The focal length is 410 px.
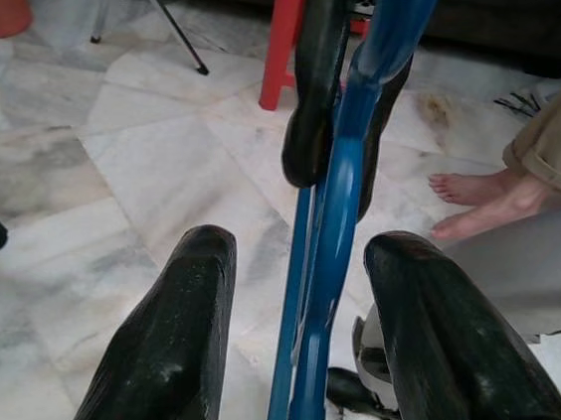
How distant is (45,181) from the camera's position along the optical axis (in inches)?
40.46

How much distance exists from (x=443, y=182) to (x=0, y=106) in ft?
4.198

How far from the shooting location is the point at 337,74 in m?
0.132

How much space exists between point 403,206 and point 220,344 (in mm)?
1055

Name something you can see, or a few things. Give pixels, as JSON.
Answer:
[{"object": "blue hanger", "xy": [335, 230]}]

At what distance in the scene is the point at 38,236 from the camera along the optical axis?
37.22 inches

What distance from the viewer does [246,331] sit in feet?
2.789

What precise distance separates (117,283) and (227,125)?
0.534 metres

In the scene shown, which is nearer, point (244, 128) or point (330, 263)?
point (330, 263)

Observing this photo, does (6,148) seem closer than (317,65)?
No

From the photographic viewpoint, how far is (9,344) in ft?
2.677

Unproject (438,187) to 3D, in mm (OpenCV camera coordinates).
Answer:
(431, -62, 1103)

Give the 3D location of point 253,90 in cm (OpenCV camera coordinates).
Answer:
(-8.4, -36.8, 124.7)

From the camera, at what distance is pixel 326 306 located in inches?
4.21

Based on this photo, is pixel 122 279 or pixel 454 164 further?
pixel 454 164

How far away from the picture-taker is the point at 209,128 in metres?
1.153

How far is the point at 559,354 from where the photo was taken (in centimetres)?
90.3

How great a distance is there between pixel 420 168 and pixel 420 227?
198mm
